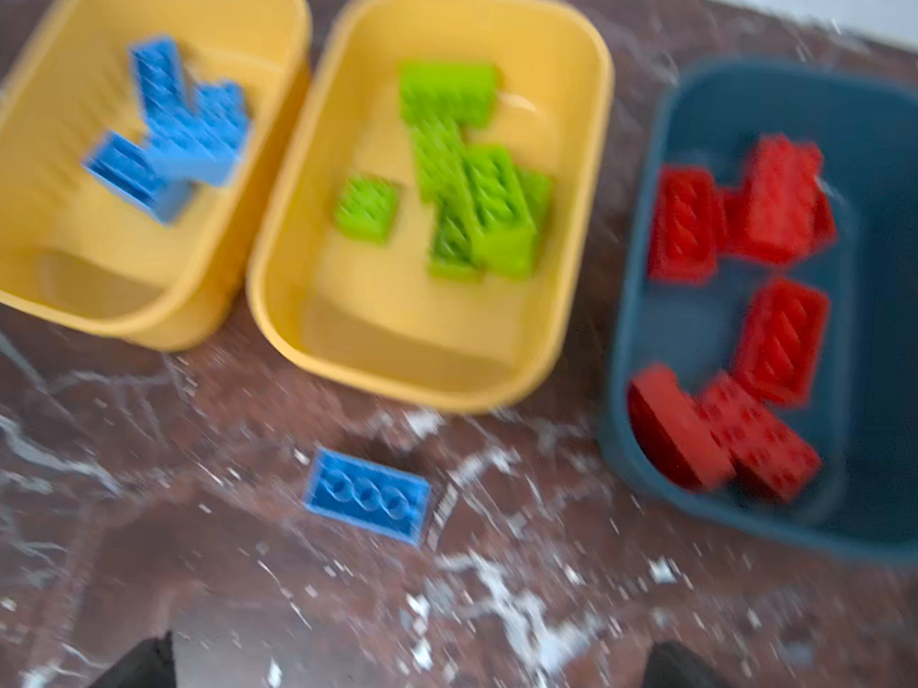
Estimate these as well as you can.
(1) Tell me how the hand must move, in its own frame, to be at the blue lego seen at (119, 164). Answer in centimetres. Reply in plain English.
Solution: The hand-frame displacement from the fingertips to the blue lego seen at (119, 164) is 18.7 centimetres to the left, 6.8 centimetres up and 29.5 centimetres forward.
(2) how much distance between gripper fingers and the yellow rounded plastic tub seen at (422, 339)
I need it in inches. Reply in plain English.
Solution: Straight-line range from the fingertips to the yellow rounded plastic tub seen at (422, 339): 9.0 inches.
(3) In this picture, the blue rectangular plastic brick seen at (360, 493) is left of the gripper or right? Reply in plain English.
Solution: To bring the tool in line with the blue rectangular plastic brick seen at (360, 493), nudge it left.
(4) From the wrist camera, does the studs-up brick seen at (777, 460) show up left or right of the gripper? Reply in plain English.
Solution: To bring the tool in line with the studs-up brick seen at (777, 460), nudge it right.
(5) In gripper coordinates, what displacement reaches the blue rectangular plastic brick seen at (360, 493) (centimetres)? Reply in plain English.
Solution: The fingertips will meet the blue rectangular plastic brick seen at (360, 493) after a gripper-frame move of 2.1 centimetres to the left, 8.4 centimetres down and 15.5 centimetres forward.
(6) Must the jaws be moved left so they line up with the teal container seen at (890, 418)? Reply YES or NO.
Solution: NO
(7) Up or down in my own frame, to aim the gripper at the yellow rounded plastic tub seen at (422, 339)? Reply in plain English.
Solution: In the gripper's frame, the vertical direction toward the yellow rounded plastic tub seen at (422, 339) is down.
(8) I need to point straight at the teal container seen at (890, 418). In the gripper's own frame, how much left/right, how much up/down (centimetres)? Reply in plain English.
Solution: To center the teal container seen at (890, 418) on the tool axis, the gripper moves 26.6 centimetres to the right and 4.2 centimetres down.
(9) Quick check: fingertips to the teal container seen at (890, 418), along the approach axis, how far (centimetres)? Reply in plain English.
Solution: The teal container seen at (890, 418) lies ahead of the gripper tips, along the gripper axis, by 15.9 centimetres.
